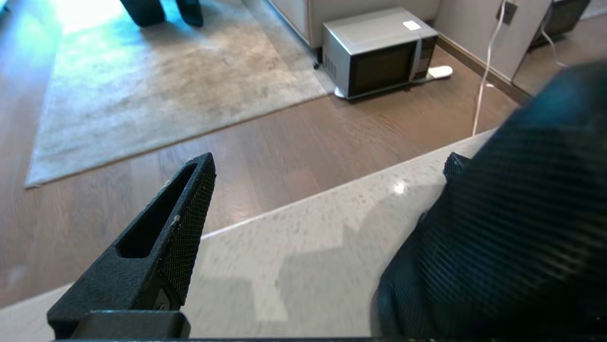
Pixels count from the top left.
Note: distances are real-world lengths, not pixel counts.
What's the length of the vector from the spot at pixel 301,285 to the spot at pixel 320,294? Reply in plain English. -> The distance of the spot at pixel 301,285 from the spot at pixel 320,294 is about 15 mm.
What's the length of the vector from the spot at pixel 311,130 to the spot at pixel 443,259? Reply in plain English. -> The distance of the spot at pixel 311,130 from the spot at pixel 443,259 is about 1428 mm.
What's the length of the vector from the spot at pixel 303,163 to the spot at pixel 321,200? Reply in plain English. -> The distance of the spot at pixel 303,163 from the spot at pixel 321,200 is about 1135 mm.
Depth estimate for the spot at pixel 436,258, please. Reply in plain English. -> From the viewpoint of this photo, the spot at pixel 436,258 is 100 mm away.
Is the spot at pixel 321,200 in front of the spot at pixel 320,294, as seen from the camera? -> no
